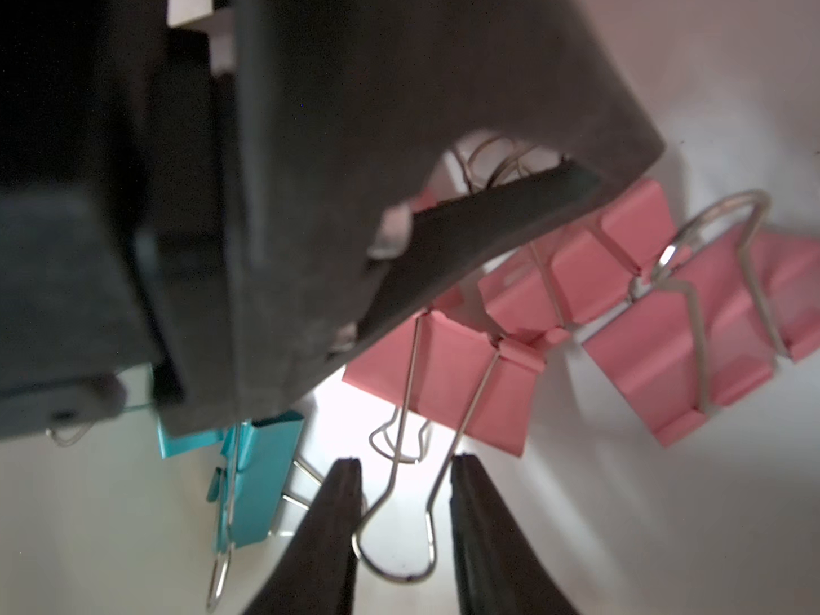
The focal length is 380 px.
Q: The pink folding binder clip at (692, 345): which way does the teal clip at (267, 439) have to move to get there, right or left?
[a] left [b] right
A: [b] right
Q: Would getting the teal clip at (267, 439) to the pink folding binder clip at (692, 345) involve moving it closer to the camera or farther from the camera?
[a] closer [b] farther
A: [a] closer
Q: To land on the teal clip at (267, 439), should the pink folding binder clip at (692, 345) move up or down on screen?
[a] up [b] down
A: [b] down
